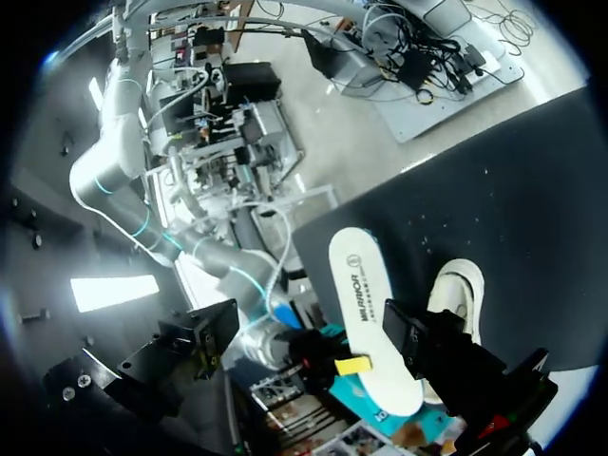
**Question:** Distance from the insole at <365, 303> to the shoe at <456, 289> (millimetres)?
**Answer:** 164

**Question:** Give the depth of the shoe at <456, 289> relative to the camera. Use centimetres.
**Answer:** 23

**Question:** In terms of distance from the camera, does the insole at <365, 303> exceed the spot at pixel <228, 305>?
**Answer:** Yes

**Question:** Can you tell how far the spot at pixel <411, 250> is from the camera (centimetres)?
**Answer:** 31

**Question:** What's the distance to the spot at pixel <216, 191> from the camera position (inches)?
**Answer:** 147

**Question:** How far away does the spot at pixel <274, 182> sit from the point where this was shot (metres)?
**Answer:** 2.50

